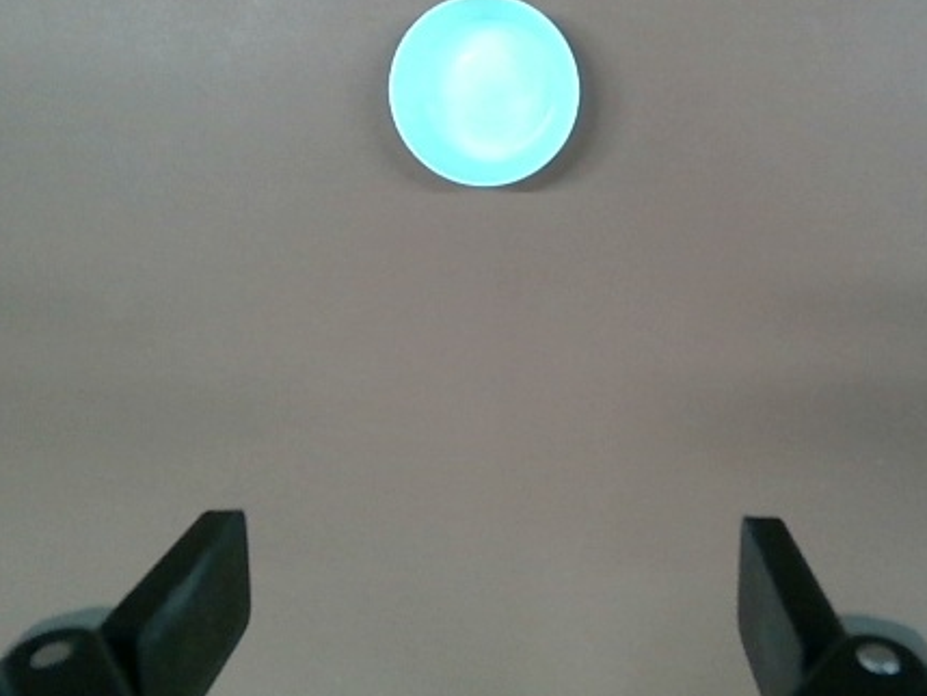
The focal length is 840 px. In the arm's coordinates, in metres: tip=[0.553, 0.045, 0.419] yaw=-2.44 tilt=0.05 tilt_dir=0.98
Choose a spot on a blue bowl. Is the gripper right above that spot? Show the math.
Blue bowl: at (485, 89)
Where the gripper would land: (564, 237)
Offset right in the picture: about -0.052 m
Offset up in the picture: about 0.101 m
Picture right, in the arm's axes = (cos(yaw), sin(yaw)) = (cos(-2.44), sin(-2.44)) = (-0.764, -0.645)
Picture up, in the arm's axes = (-sin(yaw), cos(yaw)) = (0.645, -0.764)
Move = offset right * picture right + offset up * picture up = -0.052 * (-0.764, -0.645) + 0.101 * (0.645, -0.764) = (0.105, -0.044) m
Goal = tip + move = (0.553, 0.045) + (0.105, -0.044) = (0.658, 0.001) m
Distance to move = sqrt(0.105^2 + (-0.044)^2) = 0.114 m
Lined up (within 0.02 m)? 0.114 >= 0.02, so no
